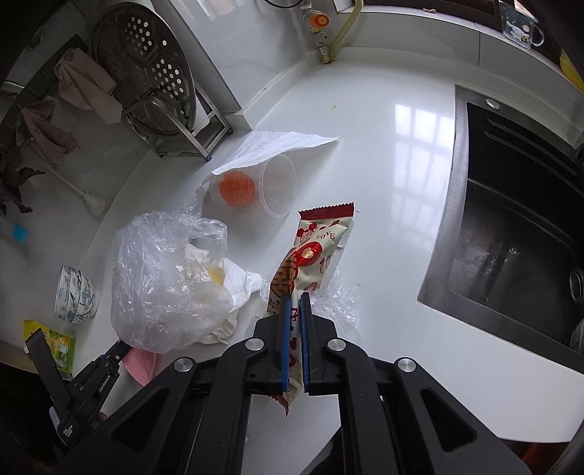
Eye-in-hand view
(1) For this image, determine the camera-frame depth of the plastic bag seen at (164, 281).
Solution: 15.2 cm
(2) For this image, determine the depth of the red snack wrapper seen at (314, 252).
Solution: 13.0 cm
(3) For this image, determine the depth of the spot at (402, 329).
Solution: 17.4 cm
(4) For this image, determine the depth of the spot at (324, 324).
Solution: 9.1 cm
